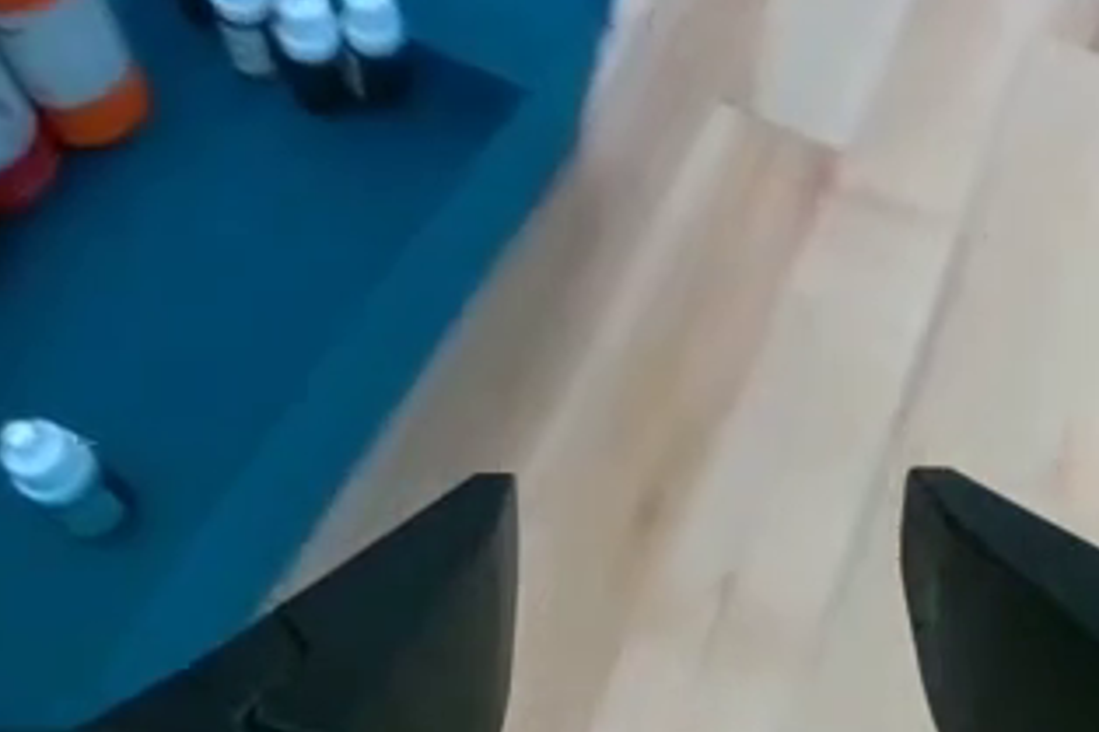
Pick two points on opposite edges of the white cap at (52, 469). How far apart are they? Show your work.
Physical size ≈ 2.2 cm
Edges: (28, 421), (69, 503)
Apparent size = sqrt((69 - 28)^2 + (503 - 421)^2) = 92 px
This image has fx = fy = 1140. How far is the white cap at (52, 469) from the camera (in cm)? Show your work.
Distance = focal length * physical size / apparent size = 1140 * 2.2 / 92 = 27.3 cm
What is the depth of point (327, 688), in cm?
6.5
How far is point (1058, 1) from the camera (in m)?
0.406
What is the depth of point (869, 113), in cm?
37.7
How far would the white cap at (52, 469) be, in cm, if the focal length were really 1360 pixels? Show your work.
Distance = focal length * physical size / apparent size = 1360 * 2.2 / 92 = 32.5 cm
